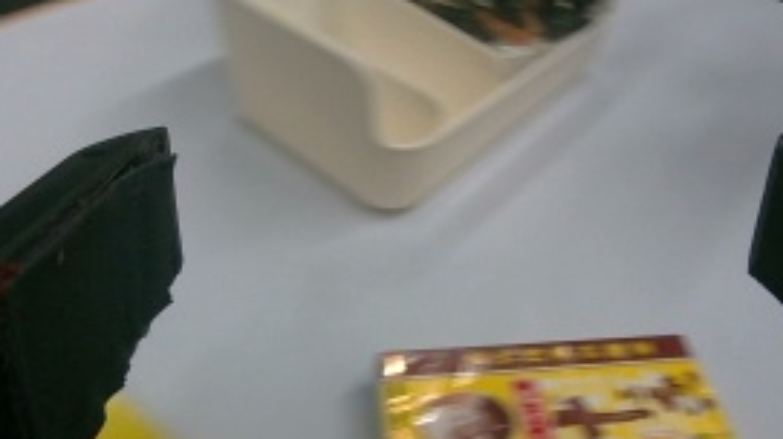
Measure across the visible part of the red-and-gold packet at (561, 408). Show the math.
True size ≈ 12.0 cm
Edge pixels: (382, 408), (720, 408)
Size in the image = 720 - 382 = 338 px
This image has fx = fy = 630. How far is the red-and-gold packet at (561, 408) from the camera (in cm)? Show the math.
Depth = focal length · true size / size in the image = 630 · 12.0 / 338 = 22.4 cm
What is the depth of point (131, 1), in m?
0.448
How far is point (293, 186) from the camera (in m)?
0.322
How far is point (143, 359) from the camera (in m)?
0.242
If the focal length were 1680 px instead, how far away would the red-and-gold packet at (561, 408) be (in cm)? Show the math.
Depth = focal length · true size / size in the image = 1680 · 12.0 / 338 = 59.6 cm
